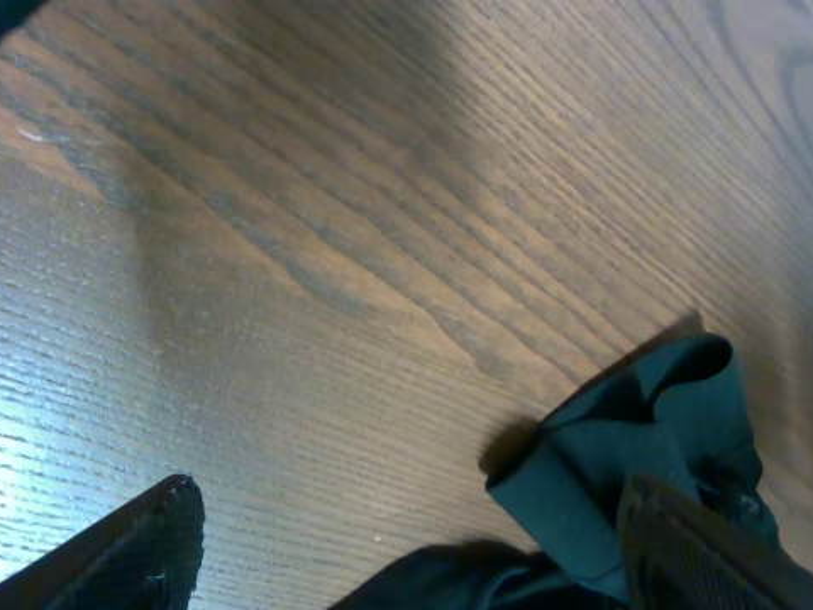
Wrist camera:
### Is the cloth near (656,424)'s pixel x-coordinate less than half the image width?
[A] yes
[B] no
[B]

### Would the cloth near (656,424) mostly fit inside a crop of the image's right half?
[A] yes
[B] no
[A]

